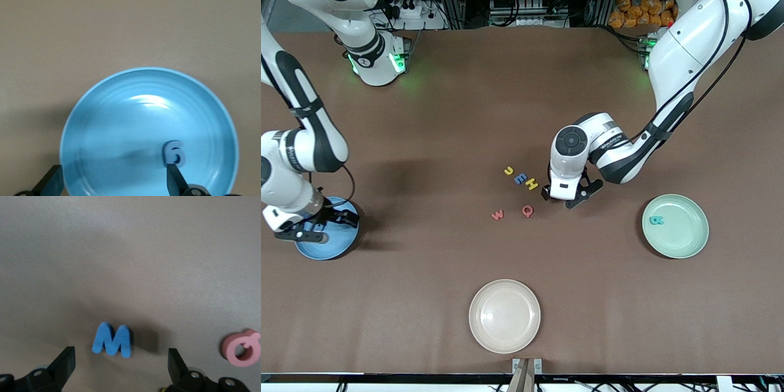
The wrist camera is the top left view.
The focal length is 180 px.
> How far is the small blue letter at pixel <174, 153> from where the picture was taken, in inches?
8.1 in
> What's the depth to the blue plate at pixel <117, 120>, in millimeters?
211 mm
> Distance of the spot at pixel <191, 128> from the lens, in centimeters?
21.2 cm
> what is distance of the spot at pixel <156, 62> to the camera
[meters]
0.215 m
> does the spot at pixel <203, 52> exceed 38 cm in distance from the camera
no
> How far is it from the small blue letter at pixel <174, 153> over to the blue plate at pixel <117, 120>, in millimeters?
78 mm
